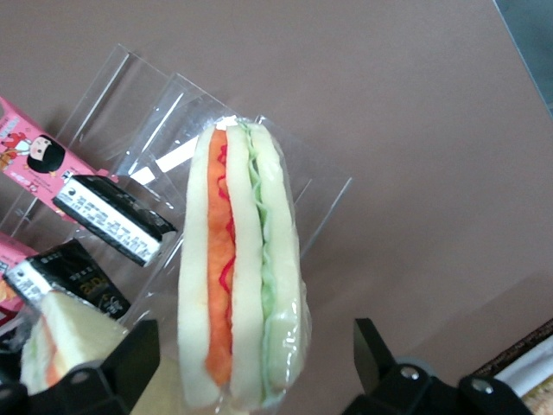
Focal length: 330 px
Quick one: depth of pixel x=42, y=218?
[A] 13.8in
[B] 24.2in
[A] 13.8in
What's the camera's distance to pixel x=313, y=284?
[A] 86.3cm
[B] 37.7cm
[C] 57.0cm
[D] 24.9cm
[B] 37.7cm
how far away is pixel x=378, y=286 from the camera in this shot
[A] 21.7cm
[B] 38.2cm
[B] 38.2cm
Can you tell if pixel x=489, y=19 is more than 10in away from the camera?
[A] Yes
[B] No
[A] Yes
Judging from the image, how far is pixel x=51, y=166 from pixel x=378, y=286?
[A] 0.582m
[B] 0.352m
[B] 0.352m
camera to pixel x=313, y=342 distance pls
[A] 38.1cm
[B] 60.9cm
[A] 38.1cm
